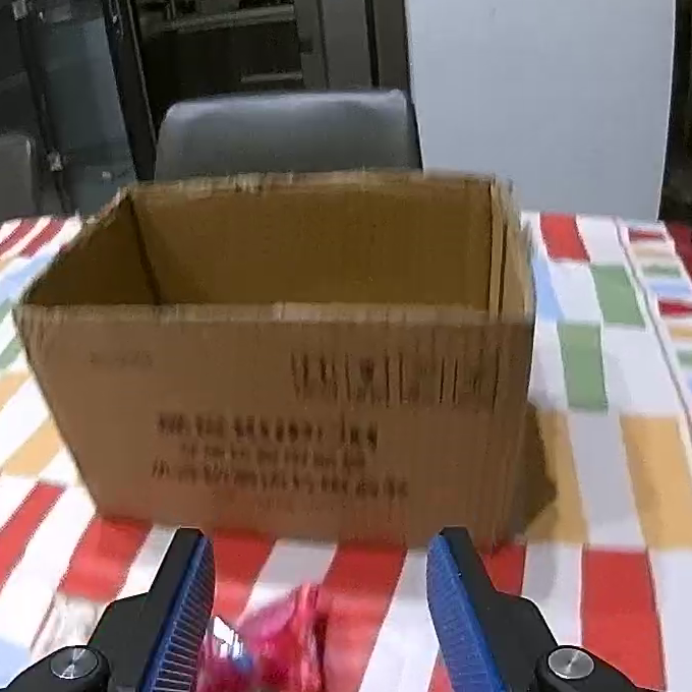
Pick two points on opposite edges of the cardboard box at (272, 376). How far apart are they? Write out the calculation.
Real span ≈ 20.2 cm
Opposite edges: (266, 532), (280, 176)
Span in the image = √((280 − 266)² + (532 − 176)²) = 356 px
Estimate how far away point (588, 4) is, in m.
1.059
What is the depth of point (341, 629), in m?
0.287
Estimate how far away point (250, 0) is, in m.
3.183
